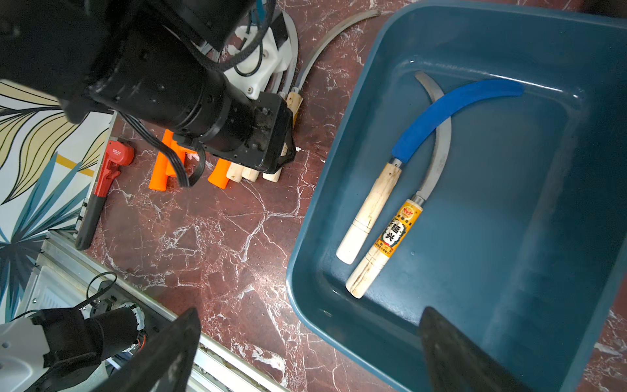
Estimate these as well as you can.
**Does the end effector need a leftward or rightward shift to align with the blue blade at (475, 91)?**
right

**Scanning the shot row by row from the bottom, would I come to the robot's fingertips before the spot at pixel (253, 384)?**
no

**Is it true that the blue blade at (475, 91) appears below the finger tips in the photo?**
no

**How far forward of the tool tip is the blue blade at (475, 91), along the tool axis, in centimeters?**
22.6 cm

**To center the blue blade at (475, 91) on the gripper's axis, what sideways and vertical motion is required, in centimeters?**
right by 19.9 cm / up by 7.1 cm

